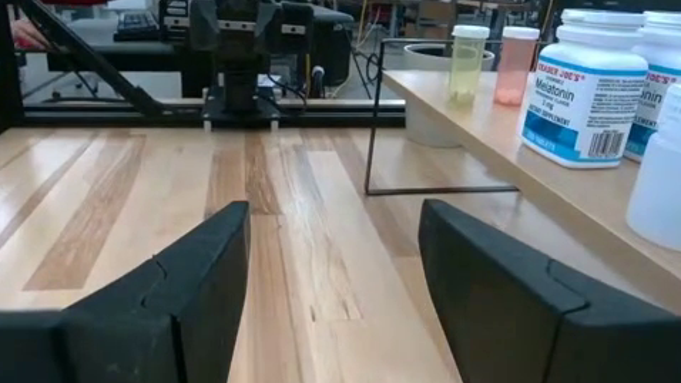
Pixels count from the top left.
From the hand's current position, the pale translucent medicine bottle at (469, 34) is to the right.
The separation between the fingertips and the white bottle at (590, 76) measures 20cm.
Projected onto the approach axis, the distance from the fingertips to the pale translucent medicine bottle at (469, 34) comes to 27cm.
